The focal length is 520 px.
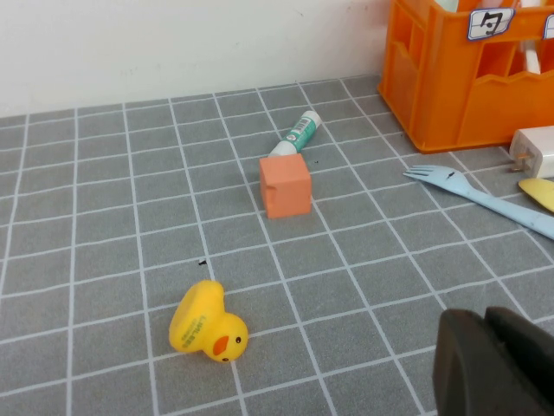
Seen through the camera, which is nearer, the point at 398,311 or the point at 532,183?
the point at 398,311

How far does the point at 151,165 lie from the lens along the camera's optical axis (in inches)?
19.61

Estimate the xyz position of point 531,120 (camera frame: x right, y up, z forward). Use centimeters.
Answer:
(23.4, 8.8, 48.2)

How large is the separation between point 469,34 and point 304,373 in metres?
0.29

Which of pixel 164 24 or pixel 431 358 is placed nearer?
pixel 431 358

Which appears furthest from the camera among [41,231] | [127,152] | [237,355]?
[127,152]

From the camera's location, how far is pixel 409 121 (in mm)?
510

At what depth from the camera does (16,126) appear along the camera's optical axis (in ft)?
1.83

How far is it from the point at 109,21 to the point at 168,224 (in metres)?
0.24

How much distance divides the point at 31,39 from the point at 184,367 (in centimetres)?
38.1

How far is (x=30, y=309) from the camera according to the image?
37.0 cm

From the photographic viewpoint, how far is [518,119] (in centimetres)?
47.9

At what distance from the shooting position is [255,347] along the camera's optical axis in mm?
340

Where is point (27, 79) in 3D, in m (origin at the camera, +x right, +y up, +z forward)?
(-0.257, 0.143, 0.550)

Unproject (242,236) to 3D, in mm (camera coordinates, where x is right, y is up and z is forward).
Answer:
(-25, -16, 420)

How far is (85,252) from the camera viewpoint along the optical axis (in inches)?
16.22

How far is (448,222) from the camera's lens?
0.43m

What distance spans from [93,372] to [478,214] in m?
0.32

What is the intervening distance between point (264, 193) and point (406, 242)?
12.1 centimetres

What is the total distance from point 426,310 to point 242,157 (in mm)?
232

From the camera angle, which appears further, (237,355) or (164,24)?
(164,24)

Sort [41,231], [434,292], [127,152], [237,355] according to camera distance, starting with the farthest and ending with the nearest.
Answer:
[127,152] → [41,231] → [434,292] → [237,355]

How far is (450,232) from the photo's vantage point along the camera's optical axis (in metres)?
0.42
